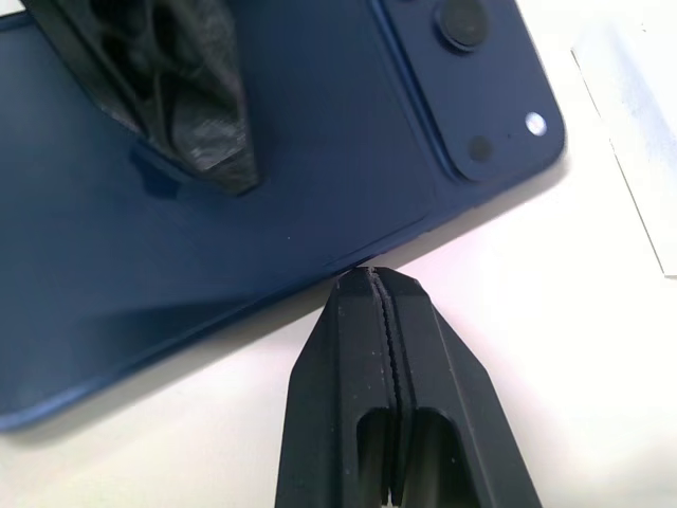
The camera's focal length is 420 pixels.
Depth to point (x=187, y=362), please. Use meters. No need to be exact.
It's roughly 0.09 m from the lens.

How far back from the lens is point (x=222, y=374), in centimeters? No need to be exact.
Point (x=222, y=374) sits about 9 cm away.

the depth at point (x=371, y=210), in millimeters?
It's 96 mm away.

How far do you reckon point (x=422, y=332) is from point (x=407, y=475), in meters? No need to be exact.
Estimated: 0.02 m.

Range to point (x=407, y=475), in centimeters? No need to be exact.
Approximately 6 cm.

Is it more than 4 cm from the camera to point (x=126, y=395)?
yep

